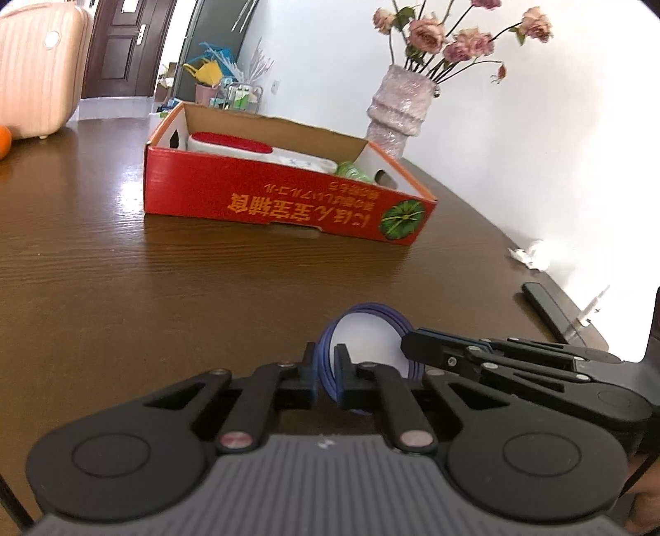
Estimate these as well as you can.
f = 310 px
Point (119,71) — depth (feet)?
9
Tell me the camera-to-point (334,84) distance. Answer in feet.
4
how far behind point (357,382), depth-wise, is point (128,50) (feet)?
8
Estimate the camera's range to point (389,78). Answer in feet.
2
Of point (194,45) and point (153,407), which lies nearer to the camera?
point (153,407)
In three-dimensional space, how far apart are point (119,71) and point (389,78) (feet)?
15
